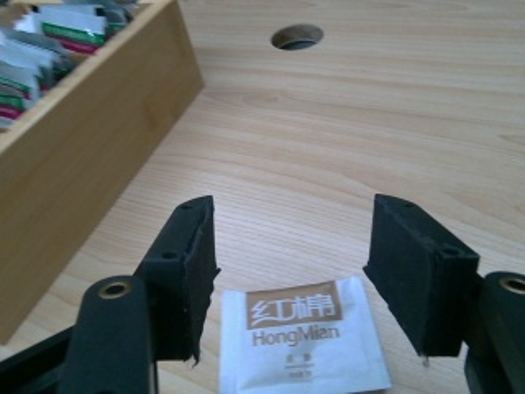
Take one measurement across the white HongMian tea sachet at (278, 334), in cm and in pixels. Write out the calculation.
True size ≈ 7.1 cm
Edge pixels: (220, 334), (378, 334)
Size in pixels = 378 - 220 = 158 px
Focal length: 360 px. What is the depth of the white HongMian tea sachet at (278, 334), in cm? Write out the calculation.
Distance from the camera = focal length · true size / size in pixels = 360 · 7.1 / 158 = 16.2 cm
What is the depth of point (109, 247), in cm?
21.2
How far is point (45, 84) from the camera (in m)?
0.188
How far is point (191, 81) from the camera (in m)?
0.286
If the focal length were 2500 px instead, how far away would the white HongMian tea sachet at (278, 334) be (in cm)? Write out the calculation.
Distance from the camera = focal length · true size / size in pixels = 2500 · 7.1 / 158 = 112.3 cm
